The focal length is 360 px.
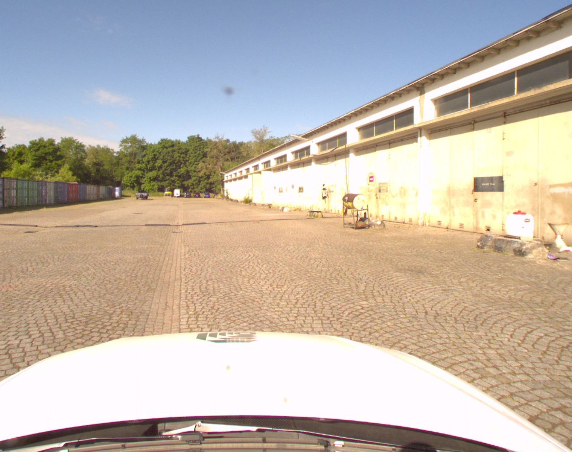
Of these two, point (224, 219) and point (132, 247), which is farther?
point (224, 219)

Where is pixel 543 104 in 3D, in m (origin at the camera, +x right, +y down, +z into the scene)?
(6.58, -3.18, 10.67)

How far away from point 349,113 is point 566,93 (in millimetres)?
10997

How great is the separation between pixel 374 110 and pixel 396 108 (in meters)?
1.82

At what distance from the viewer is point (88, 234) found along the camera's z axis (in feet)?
40.4

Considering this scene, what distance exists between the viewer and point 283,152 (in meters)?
34.0

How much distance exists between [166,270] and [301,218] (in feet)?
44.0

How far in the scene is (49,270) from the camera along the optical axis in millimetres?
6462

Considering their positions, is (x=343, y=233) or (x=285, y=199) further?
(x=285, y=199)

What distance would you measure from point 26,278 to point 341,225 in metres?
12.6

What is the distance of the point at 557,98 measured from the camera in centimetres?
1040

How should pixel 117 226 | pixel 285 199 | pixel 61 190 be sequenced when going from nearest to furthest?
pixel 117 226 → pixel 285 199 → pixel 61 190

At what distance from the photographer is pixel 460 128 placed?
13513mm

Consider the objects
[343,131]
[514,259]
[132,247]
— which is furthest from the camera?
[343,131]

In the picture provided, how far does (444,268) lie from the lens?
7508mm

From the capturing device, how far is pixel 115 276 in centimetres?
634

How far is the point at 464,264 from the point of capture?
26.0ft

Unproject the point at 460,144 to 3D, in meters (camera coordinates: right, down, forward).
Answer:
(5.78, -2.80, 13.56)

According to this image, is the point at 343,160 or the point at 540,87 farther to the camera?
the point at 343,160

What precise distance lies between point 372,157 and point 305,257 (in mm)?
11789

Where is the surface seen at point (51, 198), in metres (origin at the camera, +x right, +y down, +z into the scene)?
(-25.91, -2.85, 36.34)

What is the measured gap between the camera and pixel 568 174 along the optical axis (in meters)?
10.3

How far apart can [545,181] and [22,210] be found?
98.7 feet
